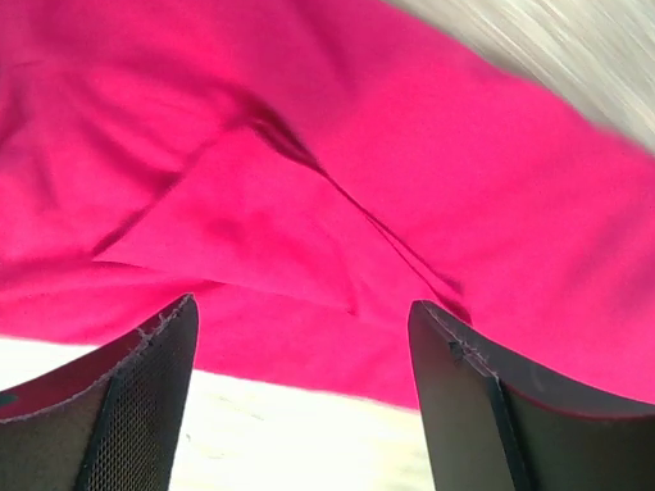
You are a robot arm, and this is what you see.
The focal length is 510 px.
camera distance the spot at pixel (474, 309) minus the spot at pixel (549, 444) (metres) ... 0.218
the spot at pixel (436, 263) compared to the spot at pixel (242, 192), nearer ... spot at pixel (242, 192)
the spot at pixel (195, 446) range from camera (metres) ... 0.295
